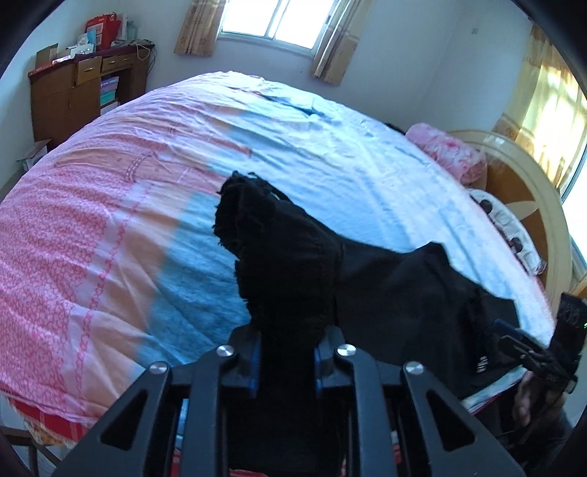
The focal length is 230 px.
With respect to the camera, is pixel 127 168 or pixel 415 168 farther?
pixel 415 168

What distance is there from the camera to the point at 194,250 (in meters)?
0.18

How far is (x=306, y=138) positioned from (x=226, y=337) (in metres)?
0.45

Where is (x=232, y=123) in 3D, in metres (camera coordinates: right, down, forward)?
(-0.101, -0.235, 0.361)

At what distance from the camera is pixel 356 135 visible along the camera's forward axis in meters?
0.66

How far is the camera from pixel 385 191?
418 mm

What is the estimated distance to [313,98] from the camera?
0.96m

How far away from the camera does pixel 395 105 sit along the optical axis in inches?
72.52

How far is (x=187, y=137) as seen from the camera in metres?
0.28

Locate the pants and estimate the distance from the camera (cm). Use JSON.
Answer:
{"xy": [279, 257], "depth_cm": 9.6}

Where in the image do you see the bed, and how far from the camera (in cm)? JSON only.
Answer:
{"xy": [110, 228], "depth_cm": 15.7}

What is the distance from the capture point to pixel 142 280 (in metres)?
0.15

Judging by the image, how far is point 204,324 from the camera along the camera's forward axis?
0.16 meters

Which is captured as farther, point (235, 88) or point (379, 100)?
point (379, 100)

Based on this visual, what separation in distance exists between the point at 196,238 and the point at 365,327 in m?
0.17

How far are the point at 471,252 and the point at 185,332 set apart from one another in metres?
0.58

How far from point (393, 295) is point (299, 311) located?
15.4 cm

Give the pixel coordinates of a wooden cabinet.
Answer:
(77, 95)

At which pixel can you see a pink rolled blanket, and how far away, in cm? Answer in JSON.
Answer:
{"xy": [451, 154], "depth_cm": 102.8}

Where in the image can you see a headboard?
(528, 191)

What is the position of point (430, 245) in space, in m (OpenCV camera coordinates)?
(0.214, -0.008, 0.285)

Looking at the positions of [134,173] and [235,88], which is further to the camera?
[235,88]
